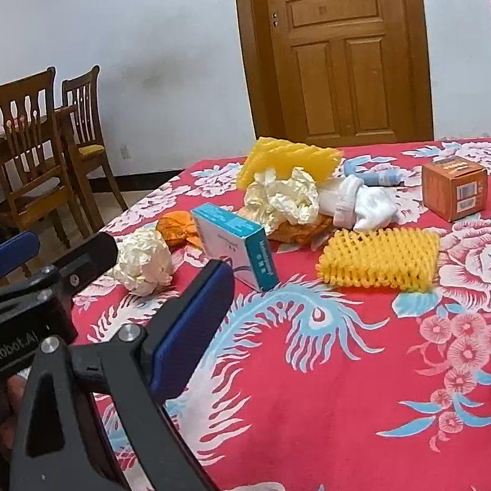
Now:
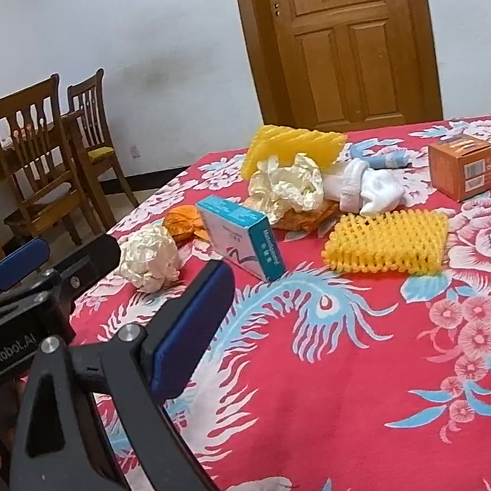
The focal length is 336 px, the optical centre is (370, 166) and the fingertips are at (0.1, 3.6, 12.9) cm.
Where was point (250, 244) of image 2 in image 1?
[246, 254]
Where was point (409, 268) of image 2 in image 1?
[401, 285]
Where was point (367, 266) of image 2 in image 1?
[360, 280]
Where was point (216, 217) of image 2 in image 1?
[211, 225]
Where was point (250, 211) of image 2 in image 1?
[247, 221]
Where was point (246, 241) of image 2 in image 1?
[241, 250]
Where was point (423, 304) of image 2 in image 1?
[413, 319]
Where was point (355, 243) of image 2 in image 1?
[348, 258]
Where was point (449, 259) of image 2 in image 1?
[440, 277]
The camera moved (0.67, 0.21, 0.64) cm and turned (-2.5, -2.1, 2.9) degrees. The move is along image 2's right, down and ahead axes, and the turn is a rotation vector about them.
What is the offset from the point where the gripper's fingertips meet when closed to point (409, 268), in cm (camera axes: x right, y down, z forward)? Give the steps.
In image 1: (401, 285)
Lens distortion: small
Corrected for the turn = (401, 285) rotated by (2.5, 2.1, -2.9) degrees = (418, 267)
Parallax in x = 418 - 409 = 9 px, too small to triangulate
Depth: about 20.9 cm
Right of the camera: about 2.6 cm
Down from the camera: about 6.6 cm
From the fingertips = (right, down, depth) - fingertips = (2.6, 6.6, 20.9) - (0.1, 3.6, 12.9) = (2.5, 3.0, 8.0) cm
If I closed now, would that point be between the fingertips? no
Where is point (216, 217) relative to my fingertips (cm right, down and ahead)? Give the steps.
In image 1: (211, 225)
Lens distortion: too large to triangulate
Depth: about 23.4 cm
Right of the camera: about -11.7 cm
Down from the camera: about 3.9 cm
From the fingertips = (right, down, depth) - fingertips = (-11.7, 3.9, 23.4) - (0.1, 3.6, 12.9) = (-11.8, 0.3, 10.5) cm
If I closed now, would that point be between the fingertips? no
